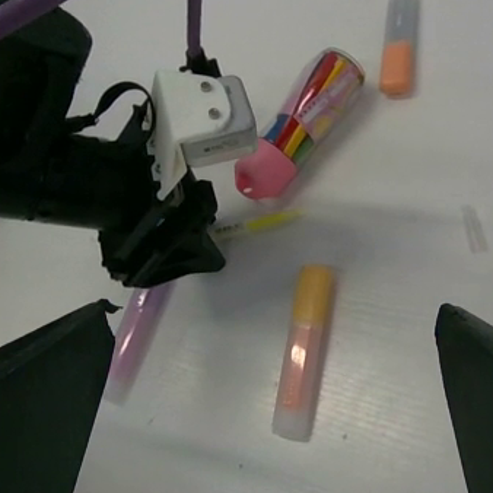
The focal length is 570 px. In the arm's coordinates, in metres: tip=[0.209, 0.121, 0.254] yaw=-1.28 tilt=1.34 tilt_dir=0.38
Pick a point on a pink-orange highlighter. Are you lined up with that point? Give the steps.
Pink-orange highlighter: at (299, 384)
Spot straight below the gripper: (422, 437)
Gap right in the image ≈ -0.076 m
Gap up in the image ≈ 0.035 m
Image right, in the arm's axes = (cos(yaw), sin(yaw)) = (cos(-1.28), sin(-1.28)) = (0.287, -0.958)
Image up, in the arm's axes = (-sin(yaw), cos(yaw)) = (0.958, 0.287)
Move = gap right · image right + gap up · image up = -0.076 · (0.287, -0.958) + 0.035 · (0.958, 0.287) = (0.012, 0.083) m
New position = tip + move = (0.209, 0.121) + (0.012, 0.083) = (0.221, 0.204) m
Length of the move = √(0.012² + 0.083²) = 0.084 m
Lined up (within 0.02 m)? 0.084 ≥ 0.02, so no
